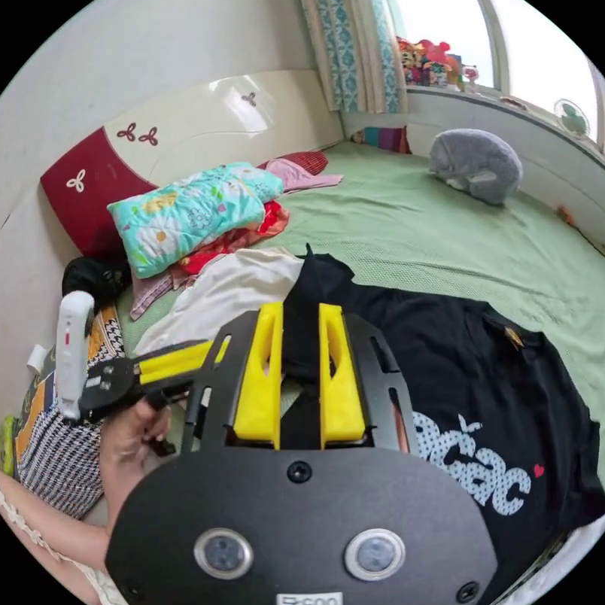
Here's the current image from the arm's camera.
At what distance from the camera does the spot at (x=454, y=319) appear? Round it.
14 inches
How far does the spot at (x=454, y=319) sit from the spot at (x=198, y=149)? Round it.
46 inches
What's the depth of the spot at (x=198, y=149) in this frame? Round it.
30 inches
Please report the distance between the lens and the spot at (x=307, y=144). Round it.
44 inches
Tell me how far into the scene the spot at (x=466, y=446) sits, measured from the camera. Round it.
9 inches
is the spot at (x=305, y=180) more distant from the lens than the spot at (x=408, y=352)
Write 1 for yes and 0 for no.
1
